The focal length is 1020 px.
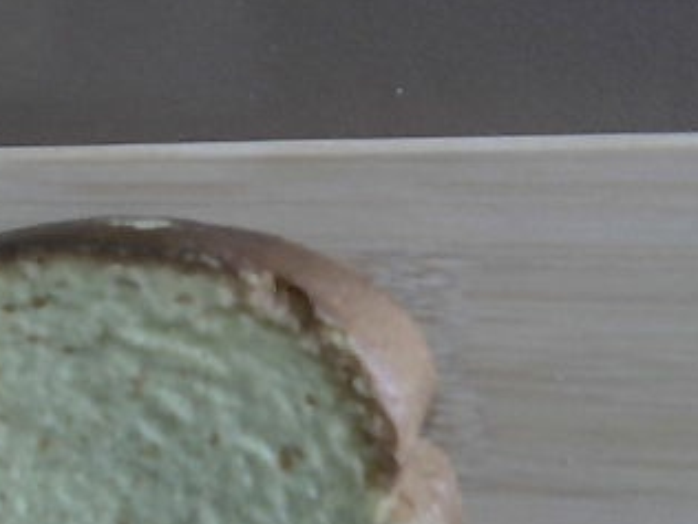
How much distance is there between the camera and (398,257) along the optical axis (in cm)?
16.4

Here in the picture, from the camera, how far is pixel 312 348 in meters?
0.136

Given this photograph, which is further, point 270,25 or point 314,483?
point 270,25

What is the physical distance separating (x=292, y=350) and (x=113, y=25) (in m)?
0.080

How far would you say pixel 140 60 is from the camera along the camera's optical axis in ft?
0.599

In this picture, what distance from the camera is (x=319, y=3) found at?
0.175m

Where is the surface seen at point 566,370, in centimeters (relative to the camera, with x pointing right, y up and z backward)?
(3.4, -1.7, -16.3)

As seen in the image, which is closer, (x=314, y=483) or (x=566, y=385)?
(x=314, y=483)

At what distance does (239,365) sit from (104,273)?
0.91 inches

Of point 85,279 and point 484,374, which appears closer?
point 85,279

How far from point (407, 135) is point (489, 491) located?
6.1 cm

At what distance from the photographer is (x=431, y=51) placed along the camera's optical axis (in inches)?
6.82

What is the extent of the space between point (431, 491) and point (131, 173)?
2.83 inches

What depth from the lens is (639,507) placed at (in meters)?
0.164

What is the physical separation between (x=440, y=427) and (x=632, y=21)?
0.239ft

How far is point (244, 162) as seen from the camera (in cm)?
16.6

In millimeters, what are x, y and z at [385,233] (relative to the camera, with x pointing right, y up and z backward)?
(6, 5, -164)

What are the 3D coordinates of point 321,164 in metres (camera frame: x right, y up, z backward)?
(-0.004, 0.016, -0.164)

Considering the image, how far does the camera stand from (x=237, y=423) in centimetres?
13.9

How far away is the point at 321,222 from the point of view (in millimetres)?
165
